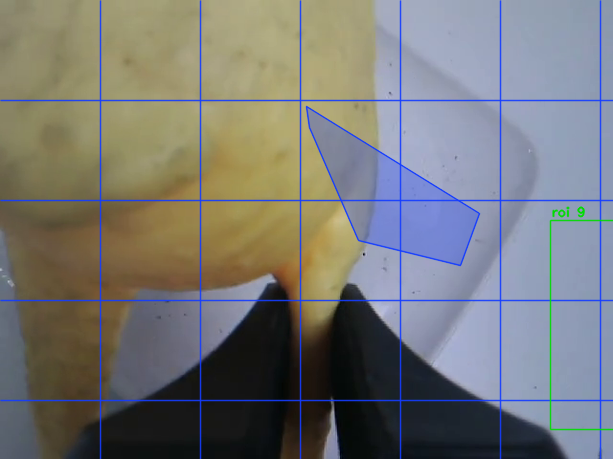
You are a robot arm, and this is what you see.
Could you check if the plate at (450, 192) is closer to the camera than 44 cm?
Yes
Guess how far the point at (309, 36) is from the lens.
I'd estimate 8.2 cm.
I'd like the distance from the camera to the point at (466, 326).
About 24.9 cm.
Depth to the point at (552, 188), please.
Around 28.6 cm.
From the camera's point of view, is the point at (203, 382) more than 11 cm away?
No
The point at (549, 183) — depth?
Roughly 28.7 cm from the viewpoint.
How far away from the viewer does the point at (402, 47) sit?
Close to 30.2 cm.
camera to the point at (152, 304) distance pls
That's 22.5 cm.
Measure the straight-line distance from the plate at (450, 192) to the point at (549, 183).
I get 6.4 cm.
